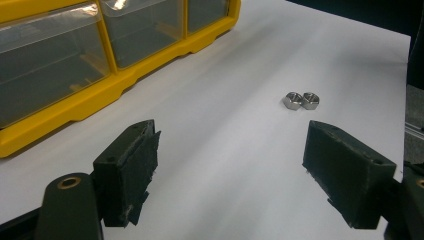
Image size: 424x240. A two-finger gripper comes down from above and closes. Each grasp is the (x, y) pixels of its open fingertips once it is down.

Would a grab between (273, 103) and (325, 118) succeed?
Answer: No

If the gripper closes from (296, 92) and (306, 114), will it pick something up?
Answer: Yes

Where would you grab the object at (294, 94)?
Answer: [[297, 89], [305, 119]]

